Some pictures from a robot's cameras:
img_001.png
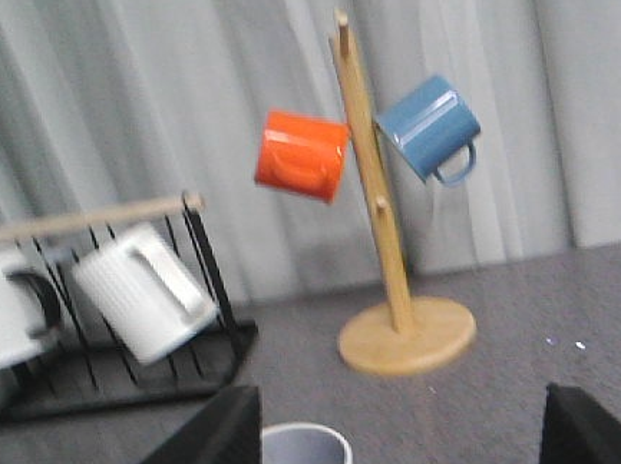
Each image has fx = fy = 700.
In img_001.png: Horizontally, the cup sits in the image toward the left.
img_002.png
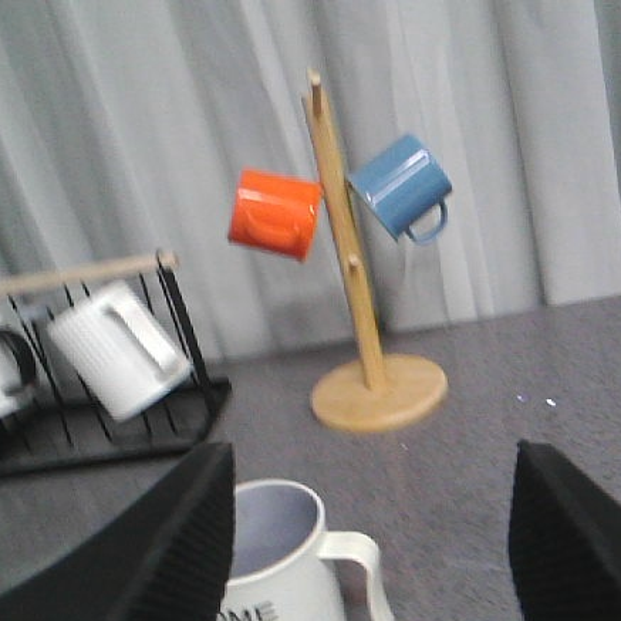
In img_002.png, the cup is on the left.
